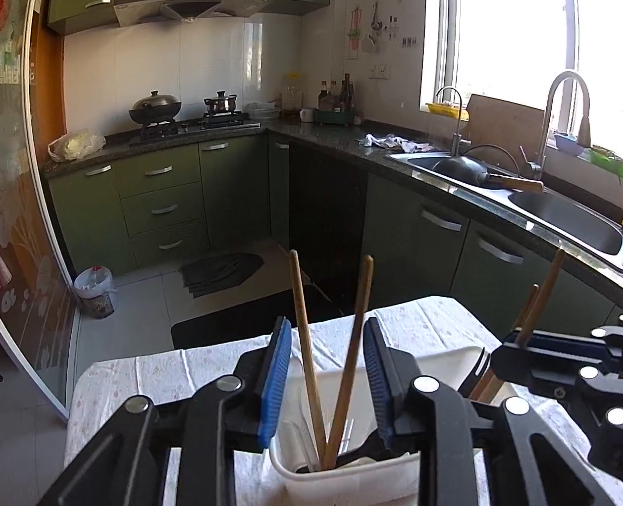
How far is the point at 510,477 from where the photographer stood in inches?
1.72

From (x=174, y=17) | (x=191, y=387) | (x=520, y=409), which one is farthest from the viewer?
(x=174, y=17)

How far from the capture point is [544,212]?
0.797 m

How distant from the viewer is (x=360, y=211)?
105.4 cm

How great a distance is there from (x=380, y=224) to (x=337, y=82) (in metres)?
1.245

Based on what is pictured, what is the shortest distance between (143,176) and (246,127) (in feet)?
2.058

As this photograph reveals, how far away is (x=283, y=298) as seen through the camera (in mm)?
1585

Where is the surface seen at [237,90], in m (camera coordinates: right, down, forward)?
(-0.539, -1.156, 1.912)

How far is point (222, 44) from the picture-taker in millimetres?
1688

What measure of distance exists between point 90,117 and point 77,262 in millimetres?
948

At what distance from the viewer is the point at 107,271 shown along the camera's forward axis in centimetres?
140.9

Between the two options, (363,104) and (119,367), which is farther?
(363,104)

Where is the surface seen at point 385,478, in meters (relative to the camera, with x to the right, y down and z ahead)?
(0.040, 0.128, 0.134)

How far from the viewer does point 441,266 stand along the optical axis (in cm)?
77.9

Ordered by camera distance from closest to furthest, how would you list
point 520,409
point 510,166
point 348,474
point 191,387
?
point 520,409 → point 348,474 → point 191,387 → point 510,166

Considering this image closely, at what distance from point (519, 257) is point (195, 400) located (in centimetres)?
67.9

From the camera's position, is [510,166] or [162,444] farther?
[510,166]

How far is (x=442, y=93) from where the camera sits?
1.316 m

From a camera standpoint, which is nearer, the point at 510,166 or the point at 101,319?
the point at 510,166

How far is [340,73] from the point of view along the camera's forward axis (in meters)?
1.709

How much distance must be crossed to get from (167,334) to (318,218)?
2.994 feet

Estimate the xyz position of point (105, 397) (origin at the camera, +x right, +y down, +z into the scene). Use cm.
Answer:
(-25.7, 17.8, 28.2)

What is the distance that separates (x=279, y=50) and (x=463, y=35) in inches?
53.56
